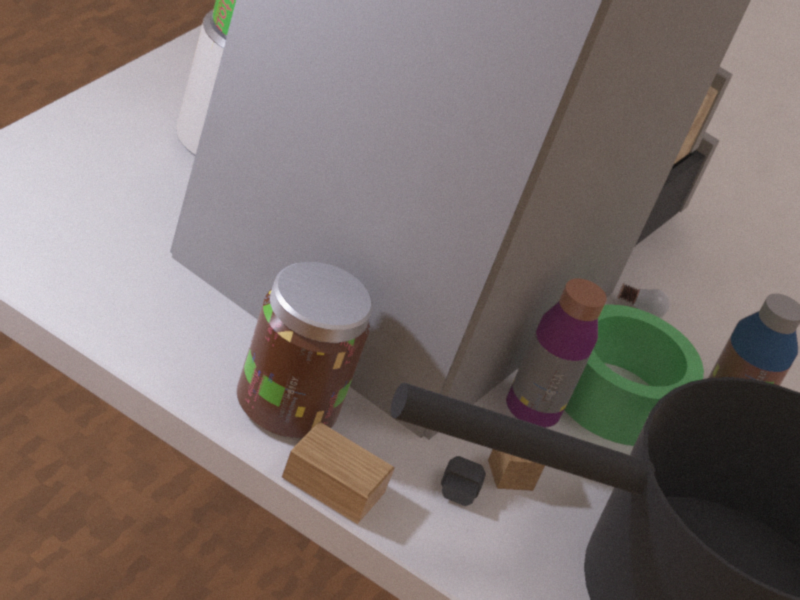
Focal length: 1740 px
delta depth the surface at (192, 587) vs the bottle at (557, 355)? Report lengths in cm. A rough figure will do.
75 centimeters

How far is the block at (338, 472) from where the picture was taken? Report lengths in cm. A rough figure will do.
111 centimeters

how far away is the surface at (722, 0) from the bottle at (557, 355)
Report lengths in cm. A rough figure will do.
27 centimeters

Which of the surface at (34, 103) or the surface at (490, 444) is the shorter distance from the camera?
the surface at (490, 444)

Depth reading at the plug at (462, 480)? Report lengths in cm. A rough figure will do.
116 centimeters

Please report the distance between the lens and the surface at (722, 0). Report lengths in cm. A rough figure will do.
118 centimeters

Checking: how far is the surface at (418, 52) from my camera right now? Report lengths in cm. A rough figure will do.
108 centimeters

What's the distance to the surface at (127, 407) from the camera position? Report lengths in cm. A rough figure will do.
117 centimeters

